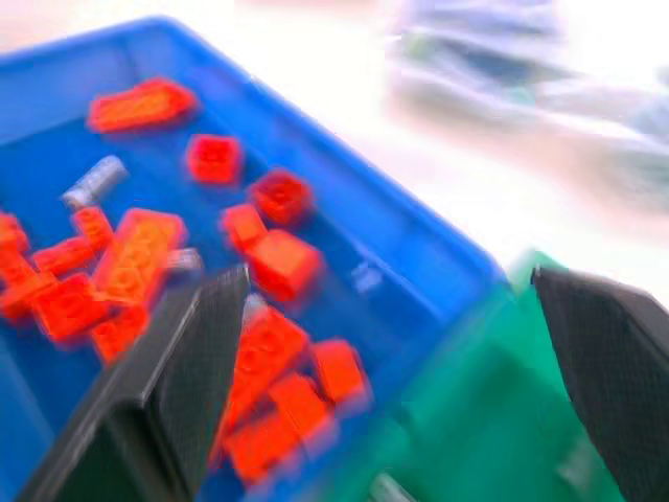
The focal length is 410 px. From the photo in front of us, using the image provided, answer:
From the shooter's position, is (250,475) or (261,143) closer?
(250,475)

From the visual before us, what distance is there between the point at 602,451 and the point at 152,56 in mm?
367

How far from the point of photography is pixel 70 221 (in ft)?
0.835

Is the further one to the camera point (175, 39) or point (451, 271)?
point (175, 39)

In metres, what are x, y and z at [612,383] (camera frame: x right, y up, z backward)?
(0.050, -0.023, -0.072)

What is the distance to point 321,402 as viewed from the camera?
18.7 cm

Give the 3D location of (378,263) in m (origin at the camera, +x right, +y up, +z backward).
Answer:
(0.030, -0.007, -0.246)

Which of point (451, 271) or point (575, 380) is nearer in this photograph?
point (575, 380)

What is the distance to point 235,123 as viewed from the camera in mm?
295

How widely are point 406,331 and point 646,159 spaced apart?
0.754ft

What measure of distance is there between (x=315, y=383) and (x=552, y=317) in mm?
129

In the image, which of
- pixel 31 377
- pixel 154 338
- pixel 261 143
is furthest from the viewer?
pixel 261 143

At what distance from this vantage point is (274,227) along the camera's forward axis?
10.26 inches

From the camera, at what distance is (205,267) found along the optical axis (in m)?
0.240

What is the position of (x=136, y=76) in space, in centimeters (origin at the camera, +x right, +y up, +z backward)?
(-15.6, 14.1, -33.1)

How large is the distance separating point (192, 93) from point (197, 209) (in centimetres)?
11.1

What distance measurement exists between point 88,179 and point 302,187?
0.477 feet

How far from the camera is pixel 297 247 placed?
23.3 centimetres

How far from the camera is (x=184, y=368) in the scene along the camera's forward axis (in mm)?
65

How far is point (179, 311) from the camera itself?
0.231 feet

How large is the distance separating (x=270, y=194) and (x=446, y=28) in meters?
0.217

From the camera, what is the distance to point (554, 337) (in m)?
0.092

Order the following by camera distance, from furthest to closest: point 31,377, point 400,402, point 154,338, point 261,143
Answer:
point 261,143 → point 31,377 → point 400,402 → point 154,338
